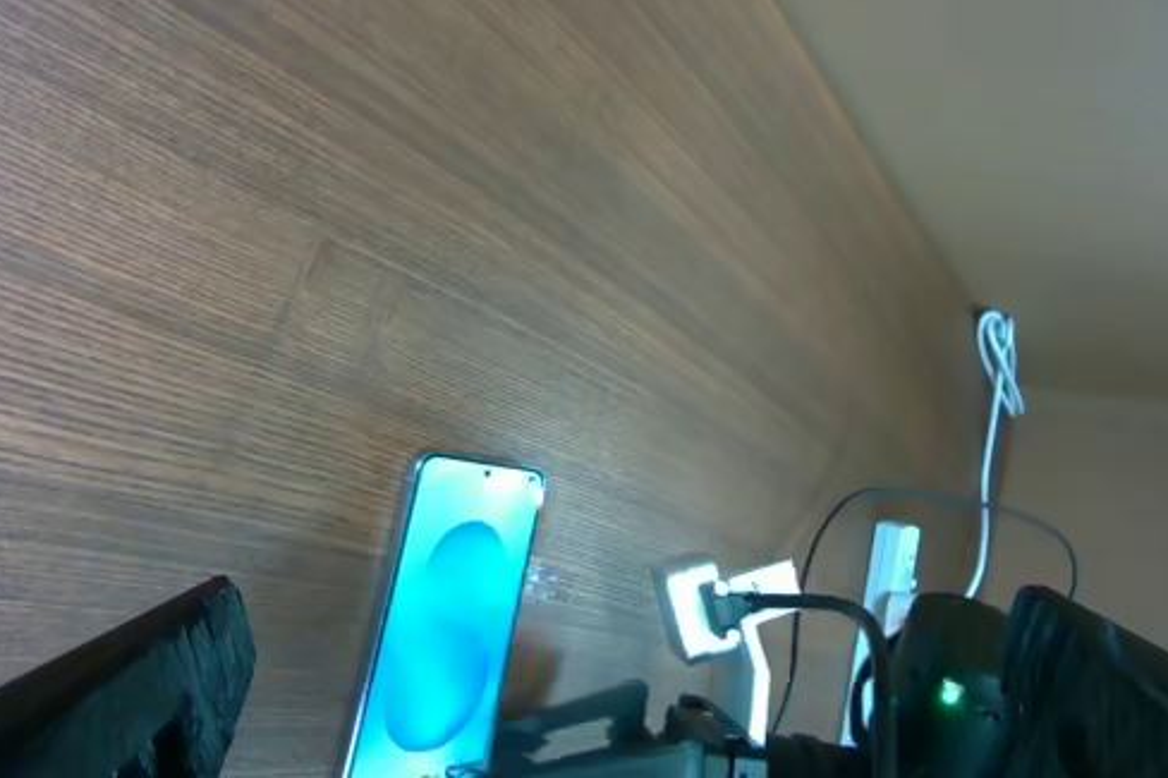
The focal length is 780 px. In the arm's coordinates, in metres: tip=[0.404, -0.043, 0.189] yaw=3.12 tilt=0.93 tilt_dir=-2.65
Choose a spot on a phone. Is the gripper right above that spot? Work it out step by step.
Phone: at (427, 714)
Spot straight below the gripper: (107, 436)
Gap right in the picture ≈ 0.108 m
Gap up in the picture ≈ -0.126 m
Picture right, in the arm's axes = (cos(yaw), sin(yaw)) = (cos(3.12), sin(3.12)) = (-1.000, 0.022)
Picture up, in the arm's axes = (-sin(yaw), cos(yaw)) = (-0.022, -1.000)
Move = gap right · picture right + gap up · picture up = 0.108 · (-1.000, 0.022) + (-0.126) · (-0.022, -1.000) = (-0.105, 0.128) m
Target = tip + move = (0.404, -0.043) + (-0.105, 0.128) = (0.299, 0.085) m
Distance to move = √((-0.105)² + 0.128²) = 0.166 m
Lined up (within 0.02 m)? 0.166 ≥ 0.02, so no
